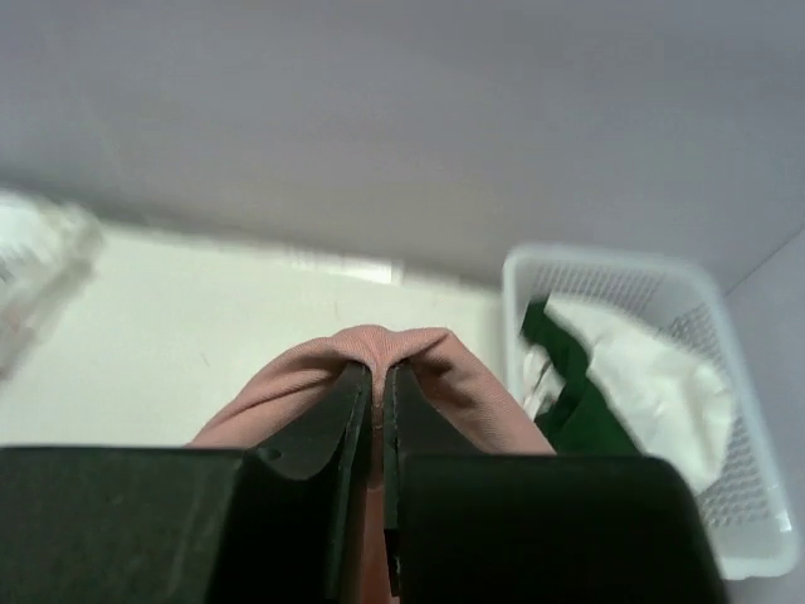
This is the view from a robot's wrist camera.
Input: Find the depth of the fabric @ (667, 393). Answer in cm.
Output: The estimated depth of the fabric @ (667, 393) from the camera is 54.6 centimeters.
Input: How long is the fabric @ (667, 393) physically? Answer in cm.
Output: The span of the fabric @ (667, 393) along its longest direction is 21.5 centimeters.
